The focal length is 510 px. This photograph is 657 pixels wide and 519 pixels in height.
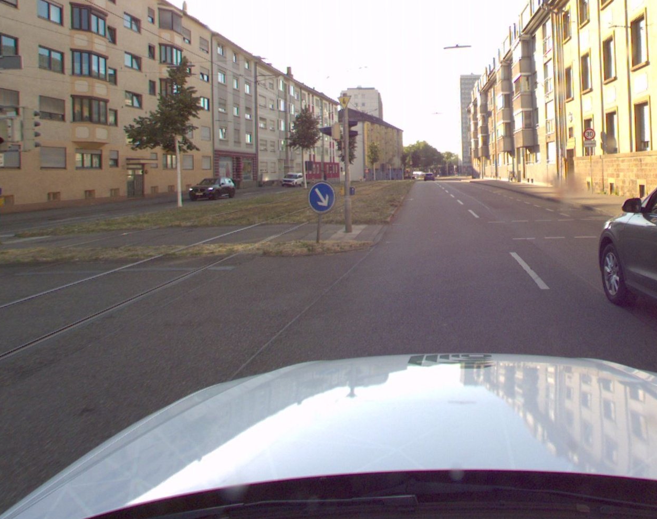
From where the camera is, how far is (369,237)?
1202cm

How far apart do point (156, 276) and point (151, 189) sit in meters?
36.1

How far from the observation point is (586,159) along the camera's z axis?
2400 cm

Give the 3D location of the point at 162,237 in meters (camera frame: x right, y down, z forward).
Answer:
(-4.01, -0.65, 14.24)

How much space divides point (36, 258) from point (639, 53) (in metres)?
20.3

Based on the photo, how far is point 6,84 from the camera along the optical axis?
28.9 metres

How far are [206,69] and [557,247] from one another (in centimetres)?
4744

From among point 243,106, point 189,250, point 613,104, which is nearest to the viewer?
point 189,250

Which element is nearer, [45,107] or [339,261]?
[339,261]

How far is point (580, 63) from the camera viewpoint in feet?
77.9

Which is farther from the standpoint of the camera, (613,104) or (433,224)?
(613,104)

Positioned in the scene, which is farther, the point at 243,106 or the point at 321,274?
the point at 243,106

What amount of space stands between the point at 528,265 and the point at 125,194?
35.9m

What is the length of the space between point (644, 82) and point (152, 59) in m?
36.6

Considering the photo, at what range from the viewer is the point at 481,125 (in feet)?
208

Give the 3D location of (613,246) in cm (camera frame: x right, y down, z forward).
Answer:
(323, -9, 534)

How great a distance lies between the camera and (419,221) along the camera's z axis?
15395mm

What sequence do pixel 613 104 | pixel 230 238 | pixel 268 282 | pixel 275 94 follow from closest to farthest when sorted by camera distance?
pixel 268 282, pixel 230 238, pixel 613 104, pixel 275 94

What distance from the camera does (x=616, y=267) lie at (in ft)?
17.0

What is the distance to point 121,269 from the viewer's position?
945cm

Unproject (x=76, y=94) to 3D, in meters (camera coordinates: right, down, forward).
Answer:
(-14.63, -9.95, 33.27)

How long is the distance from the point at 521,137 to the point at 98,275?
1339 inches

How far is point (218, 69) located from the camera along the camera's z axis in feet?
174
